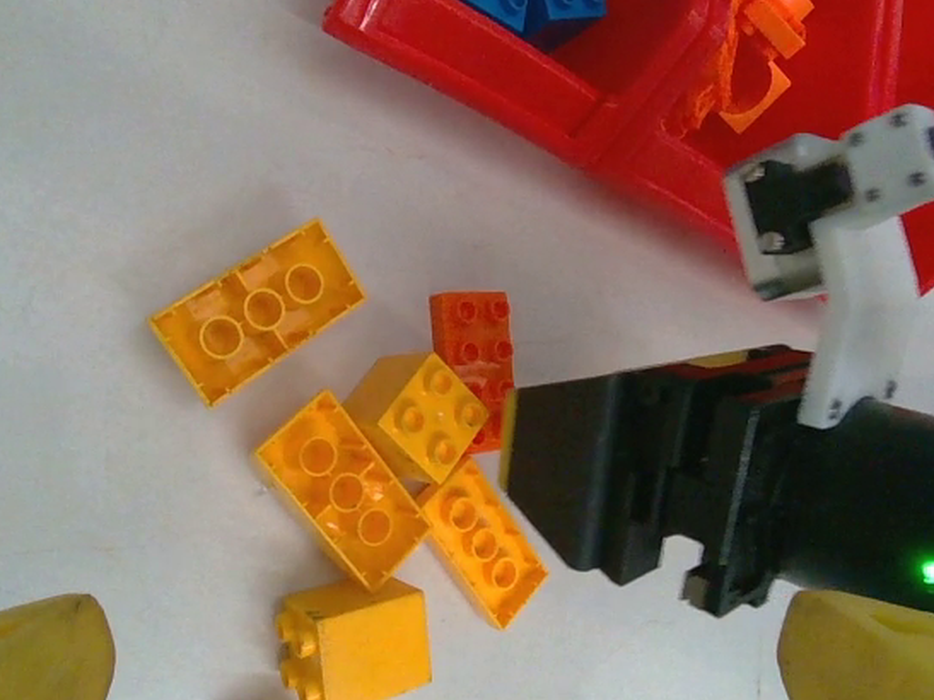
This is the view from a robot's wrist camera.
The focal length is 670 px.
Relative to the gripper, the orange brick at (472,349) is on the right.
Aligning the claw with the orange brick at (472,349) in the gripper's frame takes 0.012 metres to the right and 0.031 metres down.
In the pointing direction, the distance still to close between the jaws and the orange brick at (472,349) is 0.170 metres.
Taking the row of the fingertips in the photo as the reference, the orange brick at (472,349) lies above it.
